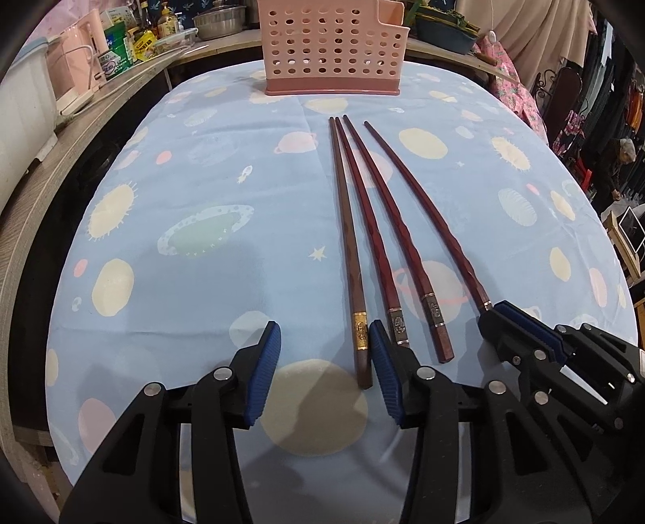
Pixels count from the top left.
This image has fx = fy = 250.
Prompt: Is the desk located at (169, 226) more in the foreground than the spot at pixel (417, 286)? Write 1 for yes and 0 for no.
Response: 0

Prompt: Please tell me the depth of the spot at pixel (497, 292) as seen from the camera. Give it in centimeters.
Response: 13.7 cm

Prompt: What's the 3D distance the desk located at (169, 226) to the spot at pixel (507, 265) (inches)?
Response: 10.0 in

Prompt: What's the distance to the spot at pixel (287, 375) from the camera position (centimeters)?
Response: 11.5 cm

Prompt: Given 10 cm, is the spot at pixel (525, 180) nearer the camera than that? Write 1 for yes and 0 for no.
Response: 0

